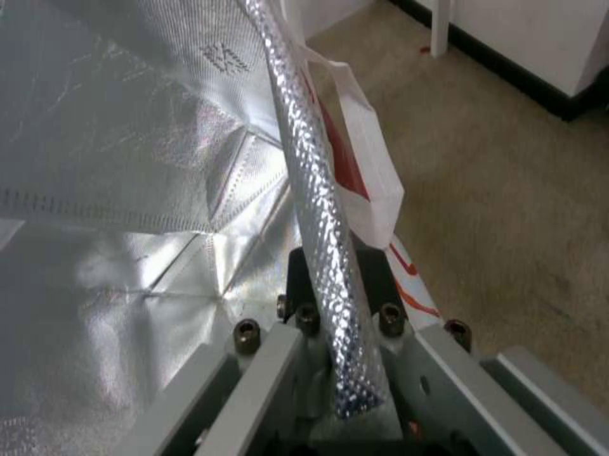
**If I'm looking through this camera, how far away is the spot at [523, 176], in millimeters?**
approximately 753 mm

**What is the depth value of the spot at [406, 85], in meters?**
approximately 1.019 m

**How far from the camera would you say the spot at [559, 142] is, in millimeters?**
approximately 773 mm

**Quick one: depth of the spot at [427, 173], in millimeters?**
approximately 825 mm

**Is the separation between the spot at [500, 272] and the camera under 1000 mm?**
yes

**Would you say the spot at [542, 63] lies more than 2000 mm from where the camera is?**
no

